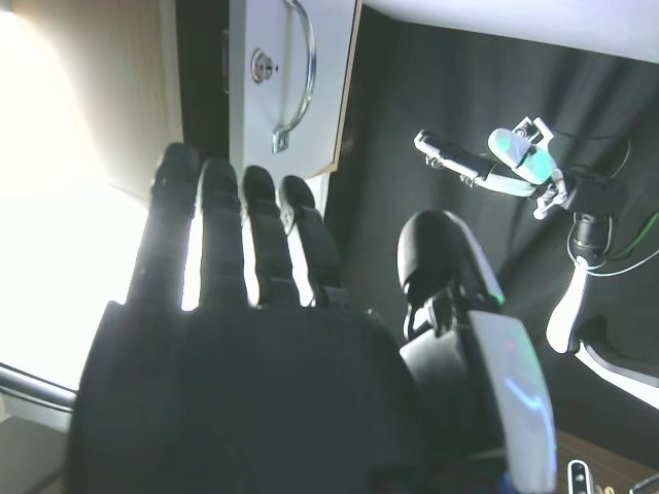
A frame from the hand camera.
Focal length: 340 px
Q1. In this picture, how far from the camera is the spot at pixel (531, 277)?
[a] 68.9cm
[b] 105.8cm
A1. b

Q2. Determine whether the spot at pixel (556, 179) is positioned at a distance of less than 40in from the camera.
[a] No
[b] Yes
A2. b

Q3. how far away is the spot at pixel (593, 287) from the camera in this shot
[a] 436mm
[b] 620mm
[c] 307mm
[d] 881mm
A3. b

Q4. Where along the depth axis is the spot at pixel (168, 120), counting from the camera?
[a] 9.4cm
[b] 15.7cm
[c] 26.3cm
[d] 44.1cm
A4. c

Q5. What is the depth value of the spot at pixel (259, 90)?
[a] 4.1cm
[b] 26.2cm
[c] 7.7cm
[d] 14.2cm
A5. b

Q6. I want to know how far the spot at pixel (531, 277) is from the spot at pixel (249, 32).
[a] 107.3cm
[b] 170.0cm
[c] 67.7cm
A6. a

